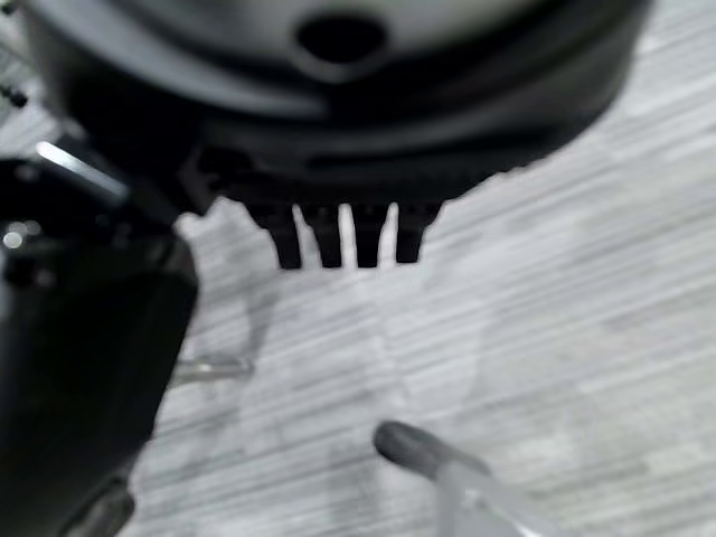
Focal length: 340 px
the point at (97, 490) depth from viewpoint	6.2 cm
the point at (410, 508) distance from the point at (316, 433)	21.3 cm
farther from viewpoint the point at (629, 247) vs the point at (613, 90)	the point at (629, 247)
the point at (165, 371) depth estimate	6.9 cm
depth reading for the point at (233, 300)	80.6 cm
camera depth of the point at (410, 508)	59.1 cm
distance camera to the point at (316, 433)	67.0 cm
